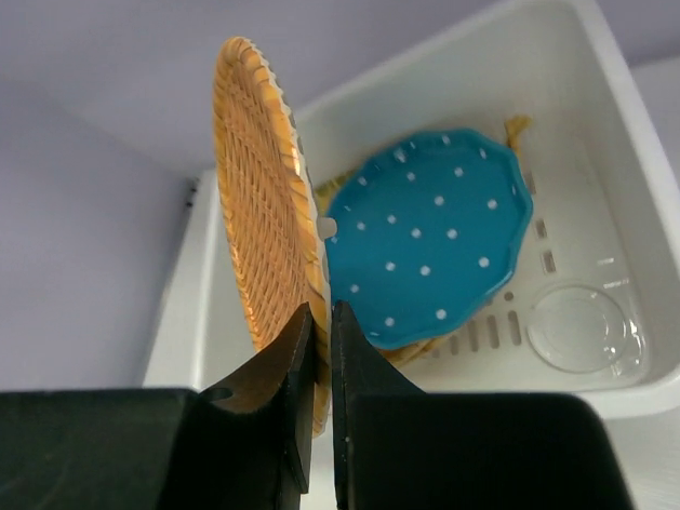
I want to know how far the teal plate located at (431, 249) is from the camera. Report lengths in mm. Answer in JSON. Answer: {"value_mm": 334}
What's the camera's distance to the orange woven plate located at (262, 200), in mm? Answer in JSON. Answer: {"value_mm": 221}
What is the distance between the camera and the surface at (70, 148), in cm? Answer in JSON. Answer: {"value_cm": 66.0}
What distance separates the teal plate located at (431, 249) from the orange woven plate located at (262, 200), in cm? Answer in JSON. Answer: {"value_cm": 16.1}
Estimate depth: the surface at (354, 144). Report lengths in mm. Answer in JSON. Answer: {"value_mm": 403}
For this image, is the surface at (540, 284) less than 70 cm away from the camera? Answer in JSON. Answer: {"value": true}
